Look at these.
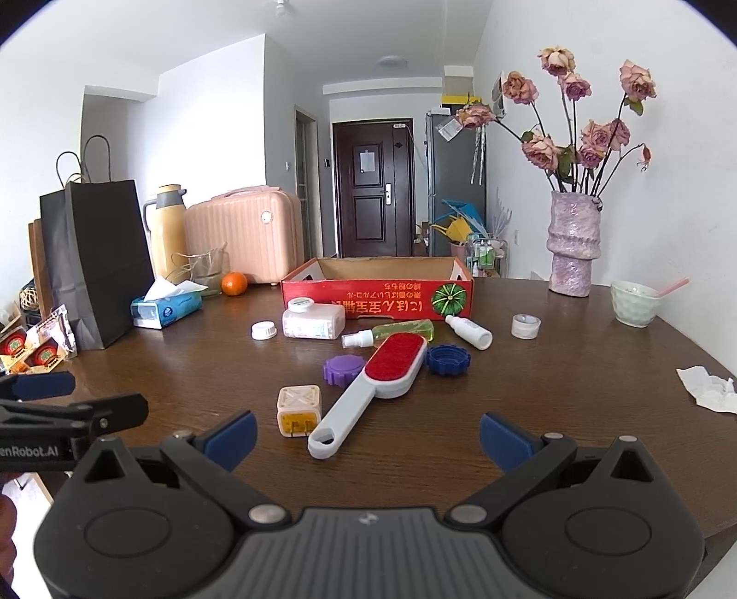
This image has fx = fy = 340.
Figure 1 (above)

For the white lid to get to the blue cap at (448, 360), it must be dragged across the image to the right.
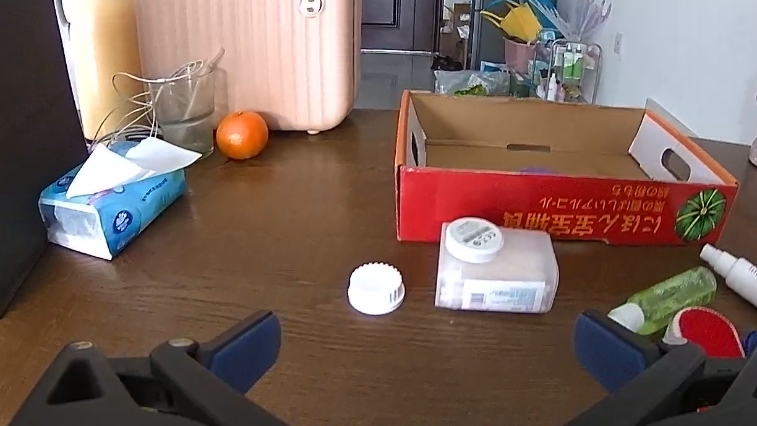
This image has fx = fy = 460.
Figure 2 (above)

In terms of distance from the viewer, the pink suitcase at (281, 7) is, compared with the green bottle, farther.
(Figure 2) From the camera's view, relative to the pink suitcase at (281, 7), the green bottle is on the right.
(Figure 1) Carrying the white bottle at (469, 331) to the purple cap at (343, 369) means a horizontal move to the left in the frame.
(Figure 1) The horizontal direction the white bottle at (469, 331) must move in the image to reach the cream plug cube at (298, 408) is left.
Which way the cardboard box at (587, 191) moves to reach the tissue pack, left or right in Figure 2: left.
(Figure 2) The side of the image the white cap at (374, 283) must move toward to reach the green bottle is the right.
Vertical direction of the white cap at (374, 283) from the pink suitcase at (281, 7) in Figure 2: down
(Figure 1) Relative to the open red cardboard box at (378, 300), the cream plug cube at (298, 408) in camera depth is closer.
